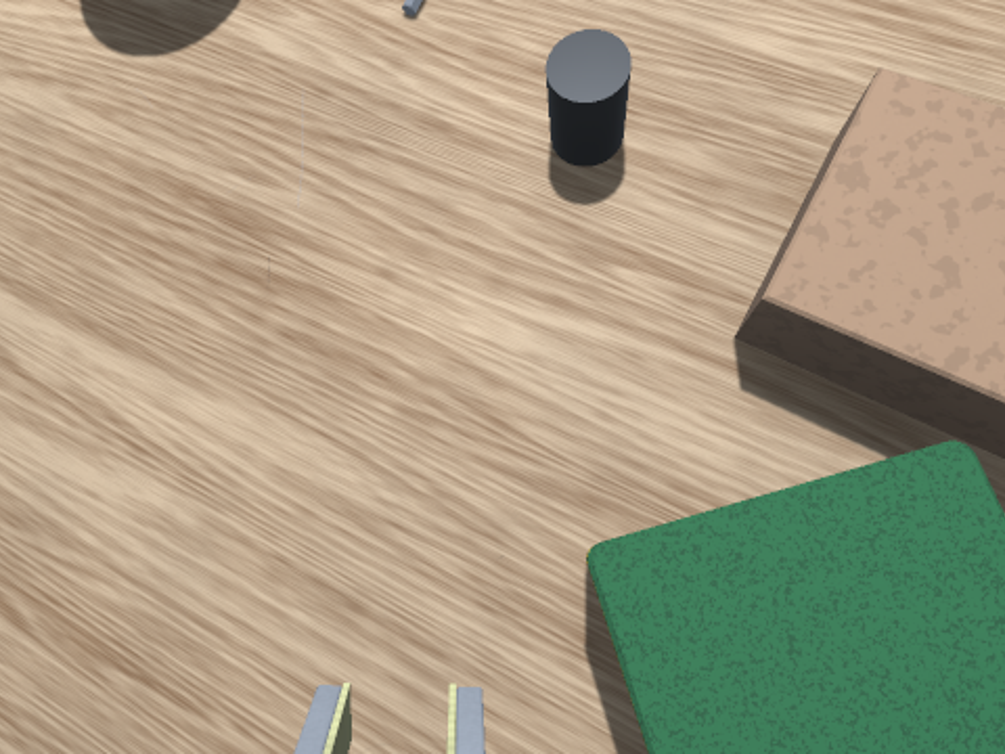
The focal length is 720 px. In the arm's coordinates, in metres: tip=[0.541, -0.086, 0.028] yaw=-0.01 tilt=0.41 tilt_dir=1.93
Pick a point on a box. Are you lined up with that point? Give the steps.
Box: at (957, 273)
Where the gripper would land: (458, 660)
Gap right in the image ≈ 0.105 m
Gap up in the image ≈ 0.080 m
Image right, in the arm's axes = (cos(yaw), sin(yaw)) = (cos(-0.01), sin(-0.01)) = (1.000, -0.010)
Image up, in the arm's axes = (-sin(yaw), cos(yaw)) = (0.010, 1.000)
Move = gap right × image right + gap up × image up = 0.105 × (1.000, -0.010) + 0.080 × (0.010, 1.000) = (0.106, 0.079) m
Goal = tip + move = (0.541, -0.086) + (0.106, 0.079) = (0.647, -0.007) m
Length of the move = √(0.106² + 0.079²) = 0.132 m
Lined up (within 0.02 m)? 0.132 ≥ 0.02, so no
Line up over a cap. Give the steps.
Cap: at (587, 95)
Where the gripper would land: (458, 660)
Gap right in the image ≈ 0.035 m
Gap up in the image ≈ 0.129 m
Image right, in the arm's axes = (cos(yaw), sin(yaw)) = (cos(-0.01), sin(-0.01)) = (1.000, -0.010)
Image up, in the arm's axes = (-sin(yaw), cos(yaw)) = (0.010, 1.000)
Move = gap right × image right + gap up × image up = 0.035 × (1.000, -0.010) + 0.129 × (0.010, 1.000) = (0.036, 0.129) m
Goal = tip + move = (0.541, -0.086) + (0.036, 0.129) = (0.577, 0.043) m
Length of the move = √(0.036² + 0.129²) = 0.134 m
Lined up before moving (within 0.02 m)? 0.134 ≥ 0.02, so no
